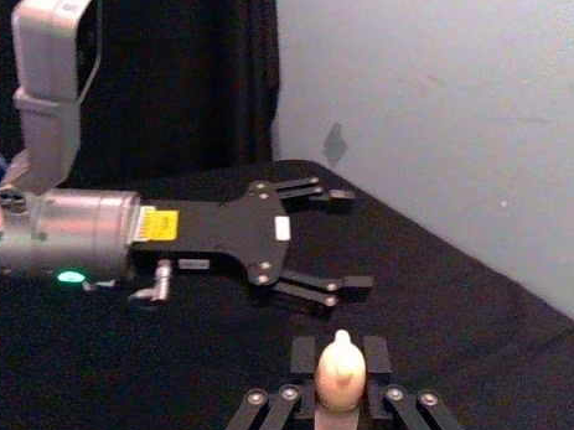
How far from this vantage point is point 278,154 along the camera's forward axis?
97.0 cm

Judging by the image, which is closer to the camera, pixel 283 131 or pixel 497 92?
pixel 497 92

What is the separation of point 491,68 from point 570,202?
0.15 m

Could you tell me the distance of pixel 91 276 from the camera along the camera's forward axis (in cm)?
30.0

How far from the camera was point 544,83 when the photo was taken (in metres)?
0.42

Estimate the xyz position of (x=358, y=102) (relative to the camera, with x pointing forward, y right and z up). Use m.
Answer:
(0.692, 0.104, 0.162)

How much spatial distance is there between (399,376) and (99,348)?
0.801 ft

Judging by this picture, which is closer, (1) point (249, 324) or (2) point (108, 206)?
(2) point (108, 206)

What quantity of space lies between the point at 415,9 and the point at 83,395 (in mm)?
511

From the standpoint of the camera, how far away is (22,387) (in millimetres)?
373

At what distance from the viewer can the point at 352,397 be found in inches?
5.70

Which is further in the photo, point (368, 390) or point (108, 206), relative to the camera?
point (108, 206)

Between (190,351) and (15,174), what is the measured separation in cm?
20.8

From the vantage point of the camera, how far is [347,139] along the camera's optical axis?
2.410 feet

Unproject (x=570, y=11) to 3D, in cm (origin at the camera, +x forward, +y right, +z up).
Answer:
(38.9, 23.9, 17.1)

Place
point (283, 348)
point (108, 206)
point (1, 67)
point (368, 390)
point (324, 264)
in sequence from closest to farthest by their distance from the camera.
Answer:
point (368, 390)
point (108, 206)
point (283, 348)
point (324, 264)
point (1, 67)

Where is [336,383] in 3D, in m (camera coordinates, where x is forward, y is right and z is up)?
(0.144, 0.015, -0.049)

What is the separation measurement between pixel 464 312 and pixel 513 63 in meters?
0.24

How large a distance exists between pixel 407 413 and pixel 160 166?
867 millimetres

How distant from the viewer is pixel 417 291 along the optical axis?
1.588 ft

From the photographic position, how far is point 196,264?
0.999 ft

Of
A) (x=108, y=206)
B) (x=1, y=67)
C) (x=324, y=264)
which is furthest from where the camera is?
(x=1, y=67)

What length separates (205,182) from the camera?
29.58 inches
